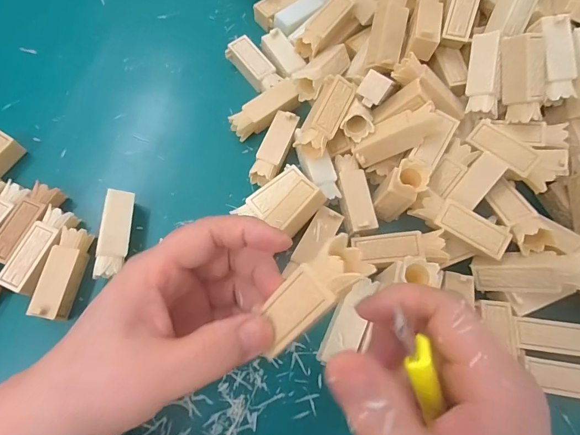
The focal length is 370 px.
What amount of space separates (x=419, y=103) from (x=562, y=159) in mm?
108

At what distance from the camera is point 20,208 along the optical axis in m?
0.256

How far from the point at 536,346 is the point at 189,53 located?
0.354 m

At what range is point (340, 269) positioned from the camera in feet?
0.480

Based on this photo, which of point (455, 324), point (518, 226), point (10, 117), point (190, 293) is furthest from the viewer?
point (10, 117)

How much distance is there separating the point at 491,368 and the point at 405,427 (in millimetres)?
38

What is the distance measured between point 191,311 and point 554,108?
30.3cm

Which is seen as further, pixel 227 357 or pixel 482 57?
pixel 482 57

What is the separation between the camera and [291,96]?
293 mm

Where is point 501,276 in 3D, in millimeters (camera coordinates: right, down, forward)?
(141, 39, 262)

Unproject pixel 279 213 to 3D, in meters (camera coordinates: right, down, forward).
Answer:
(-0.008, -0.003, 0.263)

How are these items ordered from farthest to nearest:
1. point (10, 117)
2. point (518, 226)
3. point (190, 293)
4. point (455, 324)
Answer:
1. point (10, 117)
2. point (518, 226)
3. point (190, 293)
4. point (455, 324)

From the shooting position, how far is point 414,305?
0.163 metres

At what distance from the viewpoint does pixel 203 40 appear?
338 millimetres

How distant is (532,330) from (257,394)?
0.184 metres

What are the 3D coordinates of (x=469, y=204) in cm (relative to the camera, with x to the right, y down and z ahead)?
(12.7, -1.0, 27.2)

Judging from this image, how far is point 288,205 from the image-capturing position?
0.261 meters

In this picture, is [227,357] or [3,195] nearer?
[227,357]

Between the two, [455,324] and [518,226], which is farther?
[518,226]

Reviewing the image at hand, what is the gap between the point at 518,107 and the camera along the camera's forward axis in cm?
27.5

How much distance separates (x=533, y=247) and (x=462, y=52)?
0.160 m

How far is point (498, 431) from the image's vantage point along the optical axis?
0.448 ft

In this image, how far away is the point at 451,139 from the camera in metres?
0.277
